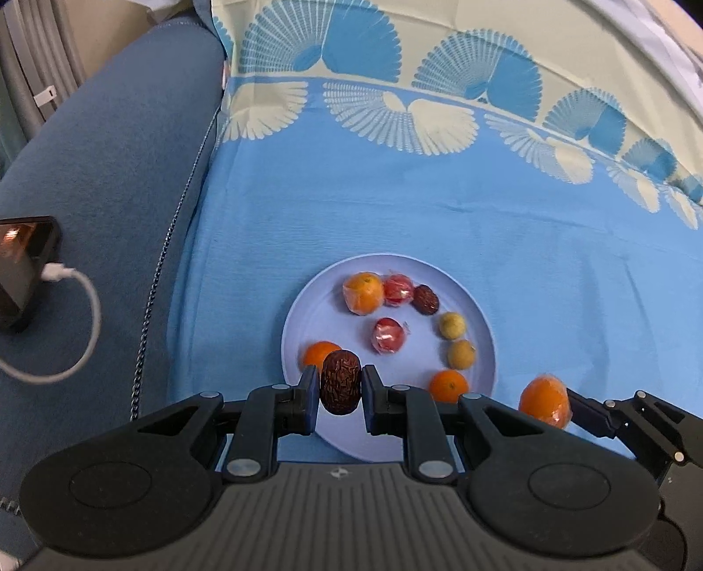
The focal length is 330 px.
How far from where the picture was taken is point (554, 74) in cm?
43.1

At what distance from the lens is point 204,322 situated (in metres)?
0.290

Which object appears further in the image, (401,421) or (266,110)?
(266,110)

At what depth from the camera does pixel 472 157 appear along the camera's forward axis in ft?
1.505

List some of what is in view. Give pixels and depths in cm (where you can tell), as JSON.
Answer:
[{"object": "phone", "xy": [22, 268]}, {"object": "white charging cable", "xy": [96, 315]}, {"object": "wrinkled brown date", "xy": [341, 388], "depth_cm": 12.9}, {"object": "dark date", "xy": [424, 299], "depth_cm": 31.3}, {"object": "pale blue plate", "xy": [308, 315], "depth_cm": 29.8}, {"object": "plastic-wrapped orange", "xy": [544, 401], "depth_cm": 15.5}]

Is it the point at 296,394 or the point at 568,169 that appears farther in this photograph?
the point at 568,169

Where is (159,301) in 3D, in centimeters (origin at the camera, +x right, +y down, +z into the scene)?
(-17.0, 0.8, 27.0)

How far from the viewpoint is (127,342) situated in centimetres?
21.2

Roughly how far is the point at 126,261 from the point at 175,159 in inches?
5.56

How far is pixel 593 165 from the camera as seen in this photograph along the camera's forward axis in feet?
1.693

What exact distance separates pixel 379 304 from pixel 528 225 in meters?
0.275

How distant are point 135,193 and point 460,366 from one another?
0.330 metres

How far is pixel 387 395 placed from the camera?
0.345 feet

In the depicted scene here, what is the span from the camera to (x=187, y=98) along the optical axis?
30.9 cm

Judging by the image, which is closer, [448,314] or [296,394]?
[296,394]

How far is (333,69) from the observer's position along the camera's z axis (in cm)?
44.7

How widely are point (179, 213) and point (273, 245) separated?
11.2cm

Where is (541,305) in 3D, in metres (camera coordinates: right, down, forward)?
(0.243, 0.015, 0.346)
